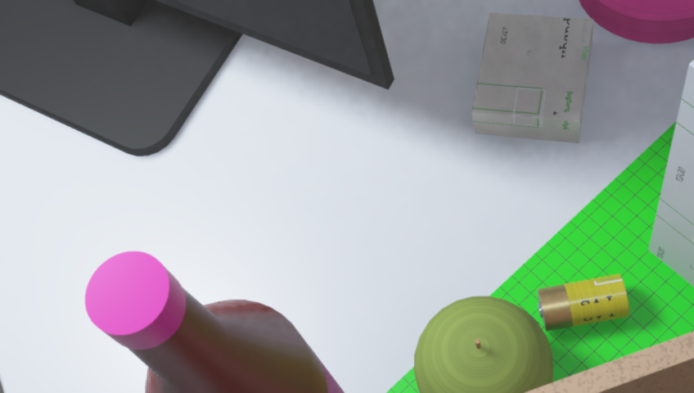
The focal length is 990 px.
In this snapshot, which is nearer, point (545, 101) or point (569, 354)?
point (569, 354)

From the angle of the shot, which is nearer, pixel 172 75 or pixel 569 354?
pixel 569 354

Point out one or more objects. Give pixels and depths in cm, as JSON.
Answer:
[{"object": "box", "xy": [533, 77], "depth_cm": 65.2}, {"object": "battery", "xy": [583, 302], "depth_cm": 58.5}]

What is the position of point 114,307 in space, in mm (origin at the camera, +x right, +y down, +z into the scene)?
(-78, 37, 332)

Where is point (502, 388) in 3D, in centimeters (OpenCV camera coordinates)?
(8.3, 10.3, 53.1)

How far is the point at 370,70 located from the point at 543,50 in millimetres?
138

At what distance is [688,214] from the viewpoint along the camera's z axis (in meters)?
0.536

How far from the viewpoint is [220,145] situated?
0.711 m

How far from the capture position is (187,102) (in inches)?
28.35

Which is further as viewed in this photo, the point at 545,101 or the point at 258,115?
the point at 258,115

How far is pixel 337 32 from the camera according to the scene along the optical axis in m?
0.566

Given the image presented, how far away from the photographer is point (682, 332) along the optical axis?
0.592 metres

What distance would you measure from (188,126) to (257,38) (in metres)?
0.119

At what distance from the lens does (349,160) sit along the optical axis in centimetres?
68.6

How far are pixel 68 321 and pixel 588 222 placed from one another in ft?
1.155

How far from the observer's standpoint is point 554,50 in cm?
65.7

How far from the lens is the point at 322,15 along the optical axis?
55.8 cm

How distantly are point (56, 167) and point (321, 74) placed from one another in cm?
20.6
